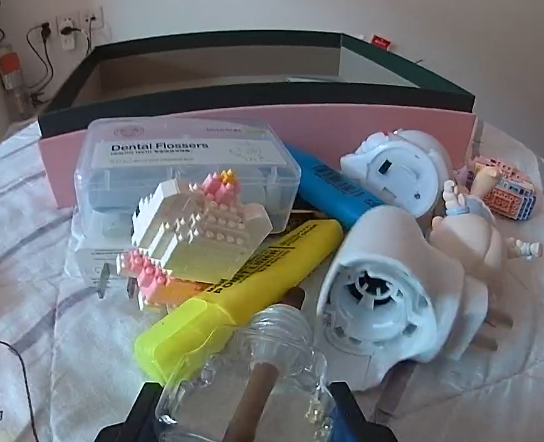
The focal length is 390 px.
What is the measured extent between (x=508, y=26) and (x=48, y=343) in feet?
6.724

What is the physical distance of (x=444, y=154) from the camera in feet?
0.641

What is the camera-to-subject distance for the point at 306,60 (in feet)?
1.399

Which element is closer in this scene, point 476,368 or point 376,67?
point 476,368

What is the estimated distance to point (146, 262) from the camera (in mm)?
132

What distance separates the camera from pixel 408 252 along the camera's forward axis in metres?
0.115

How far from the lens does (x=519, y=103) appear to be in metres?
1.674

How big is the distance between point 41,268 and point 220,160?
0.099 meters

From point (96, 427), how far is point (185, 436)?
0.113 feet

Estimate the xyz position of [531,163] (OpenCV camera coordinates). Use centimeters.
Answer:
(24.0, -6.4, 29.9)

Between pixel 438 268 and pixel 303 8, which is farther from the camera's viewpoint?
pixel 303 8

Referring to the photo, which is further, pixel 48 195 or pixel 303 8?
pixel 303 8

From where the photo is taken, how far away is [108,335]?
0.427 feet

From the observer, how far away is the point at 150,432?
87 mm

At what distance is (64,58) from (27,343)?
4.560 feet

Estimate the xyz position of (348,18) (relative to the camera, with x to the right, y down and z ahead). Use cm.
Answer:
(30.5, -80.0, 134.2)

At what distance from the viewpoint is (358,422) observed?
0.089m

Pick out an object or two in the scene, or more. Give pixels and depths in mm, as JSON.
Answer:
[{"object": "yellow highlighter", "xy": [244, 288], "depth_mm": 130}, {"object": "pink box", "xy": [250, 87], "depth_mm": 203}]
